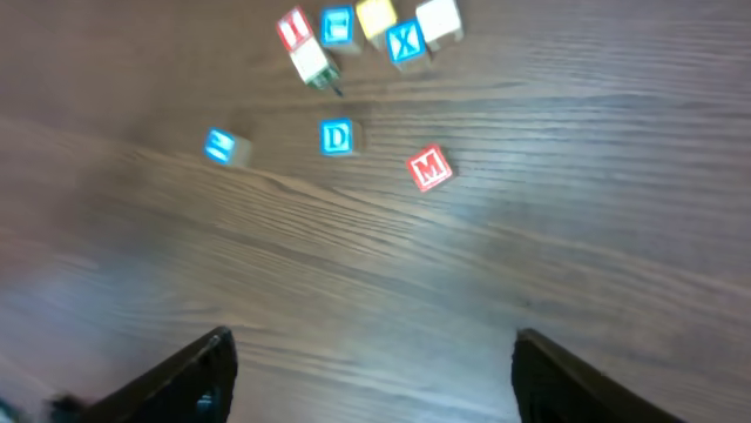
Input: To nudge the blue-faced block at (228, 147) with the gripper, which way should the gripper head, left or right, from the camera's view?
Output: Left.
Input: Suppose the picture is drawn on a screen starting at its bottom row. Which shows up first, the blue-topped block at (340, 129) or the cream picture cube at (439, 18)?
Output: The blue-topped block.
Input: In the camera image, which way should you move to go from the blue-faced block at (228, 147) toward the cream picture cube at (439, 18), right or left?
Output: Right.
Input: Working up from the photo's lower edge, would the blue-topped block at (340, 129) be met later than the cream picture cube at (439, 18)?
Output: No.
